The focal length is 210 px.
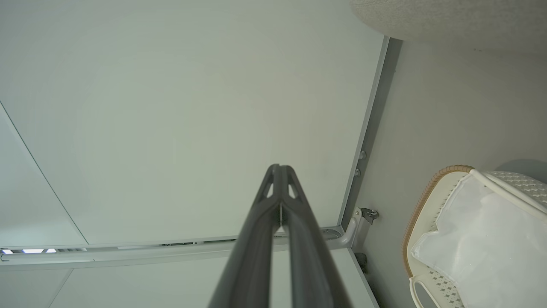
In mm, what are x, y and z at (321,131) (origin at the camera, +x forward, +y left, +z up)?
(754, -175, 77)

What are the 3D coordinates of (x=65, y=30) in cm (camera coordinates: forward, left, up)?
(51.7, 54.2, 32.3)

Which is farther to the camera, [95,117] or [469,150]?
[95,117]

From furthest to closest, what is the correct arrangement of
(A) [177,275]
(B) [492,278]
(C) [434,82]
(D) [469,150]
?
(A) [177,275]
(C) [434,82]
(D) [469,150]
(B) [492,278]

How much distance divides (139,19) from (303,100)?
50.8 centimetres

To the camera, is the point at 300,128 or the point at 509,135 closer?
the point at 509,135

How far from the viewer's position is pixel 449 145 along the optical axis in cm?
50.5

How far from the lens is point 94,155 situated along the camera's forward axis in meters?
0.694

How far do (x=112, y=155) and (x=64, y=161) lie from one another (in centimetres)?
16.1

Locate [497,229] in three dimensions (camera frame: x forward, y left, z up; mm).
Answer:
(359, -406, -138)

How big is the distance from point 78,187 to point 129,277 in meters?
0.378

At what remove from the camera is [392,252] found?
727 millimetres

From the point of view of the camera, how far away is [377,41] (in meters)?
0.617

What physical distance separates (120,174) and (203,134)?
0.345 metres

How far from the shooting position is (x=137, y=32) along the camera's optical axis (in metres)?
0.547

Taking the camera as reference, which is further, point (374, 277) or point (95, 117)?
point (374, 277)

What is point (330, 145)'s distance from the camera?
78.6cm

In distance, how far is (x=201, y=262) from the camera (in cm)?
80.7

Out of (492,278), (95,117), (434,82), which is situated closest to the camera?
(492,278)

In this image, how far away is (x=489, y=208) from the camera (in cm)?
37.2

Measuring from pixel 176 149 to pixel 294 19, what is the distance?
1.796 ft

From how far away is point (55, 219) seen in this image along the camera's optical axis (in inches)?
29.98

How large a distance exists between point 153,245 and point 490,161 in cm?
116.6
